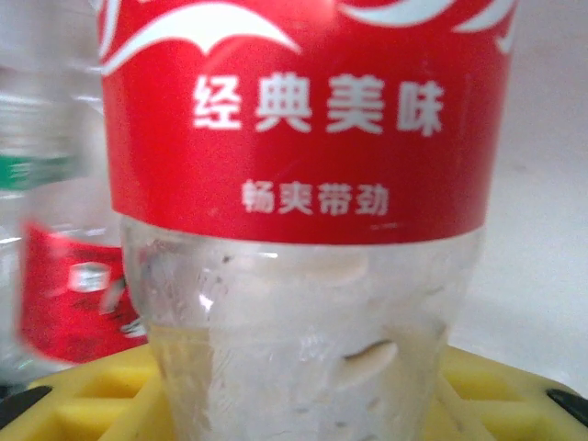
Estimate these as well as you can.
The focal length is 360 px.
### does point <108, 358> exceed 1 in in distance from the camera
yes

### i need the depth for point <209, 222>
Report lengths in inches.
Estimated at 2.2 in.

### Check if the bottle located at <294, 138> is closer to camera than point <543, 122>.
yes

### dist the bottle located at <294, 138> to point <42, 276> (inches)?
About 5.4 in.

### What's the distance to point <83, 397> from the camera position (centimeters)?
Close to 6.1 cm.

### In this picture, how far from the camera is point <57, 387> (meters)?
Its depth is about 0.064 m.

